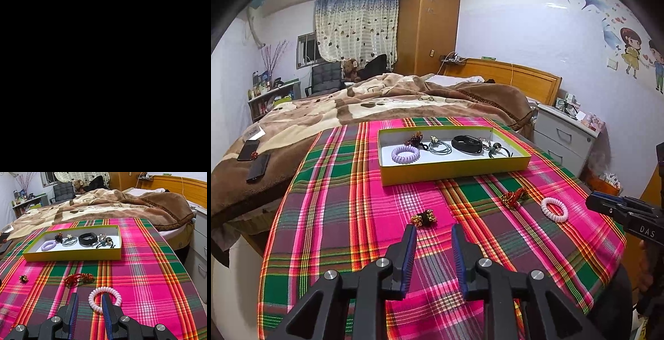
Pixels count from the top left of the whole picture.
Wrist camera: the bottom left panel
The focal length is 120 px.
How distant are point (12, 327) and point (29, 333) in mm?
157

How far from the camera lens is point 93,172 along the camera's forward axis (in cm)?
223.7

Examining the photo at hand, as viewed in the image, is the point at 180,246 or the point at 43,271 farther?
the point at 180,246

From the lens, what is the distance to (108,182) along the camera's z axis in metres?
2.343

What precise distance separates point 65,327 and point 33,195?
2.917 meters

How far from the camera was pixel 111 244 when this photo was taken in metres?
0.338

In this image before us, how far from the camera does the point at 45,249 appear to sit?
345mm

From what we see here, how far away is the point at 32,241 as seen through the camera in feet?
1.439

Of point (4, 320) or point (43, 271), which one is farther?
point (43, 271)

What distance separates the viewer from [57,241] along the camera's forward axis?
38.5 cm

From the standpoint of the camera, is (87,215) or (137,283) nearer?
(137,283)

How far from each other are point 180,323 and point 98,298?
0.499ft

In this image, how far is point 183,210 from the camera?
66.1cm

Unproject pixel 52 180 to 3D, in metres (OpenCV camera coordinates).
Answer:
(-1.107, -1.808, 2.181)

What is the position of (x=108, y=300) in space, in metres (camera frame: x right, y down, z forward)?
(0.005, 0.040, 0.101)

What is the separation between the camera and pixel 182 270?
233 mm

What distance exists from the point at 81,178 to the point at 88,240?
103.20 inches

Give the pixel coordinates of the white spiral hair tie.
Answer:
[92, 300]
